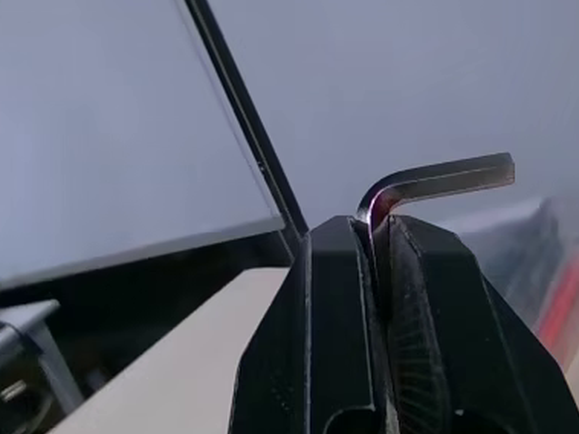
Operator: Depth reading at the loose hex key @ (439, 179)?
(A) 98 mm
(B) 52 mm
Robot: (A) 98 mm
Operator: Next: depth of the point at (555, 341) minus depth of the point at (509, 344).
(A) 363 mm
(B) 207 mm
Robot: (A) 363 mm
Operator: How far is the point at (287, 110) from me, looking through this camera?
(A) 1470 mm
(B) 2388 mm
(C) 3879 mm
(D) 905 mm
Robot: (D) 905 mm
Operator: Looking at this photo, what's the depth of the point at (388, 226)?
(A) 49 mm
(B) 93 mm
Robot: (B) 93 mm
Operator: Which of the point at (425, 265) and the point at (249, 148) is at the greater distance from the camera?
(A) the point at (425, 265)
(B) the point at (249, 148)
Robot: (B) the point at (249, 148)
Operator: How far away does the point at (532, 252) sit from the point where this was shot?
(A) 496 mm
(B) 210 mm
(C) 322 mm
Robot: (A) 496 mm
Operator: From the loose hex key @ (439, 179), how far is the point at (509, 344)?
(A) 37 mm
(B) 71 mm
(C) 134 mm
Robot: (A) 37 mm
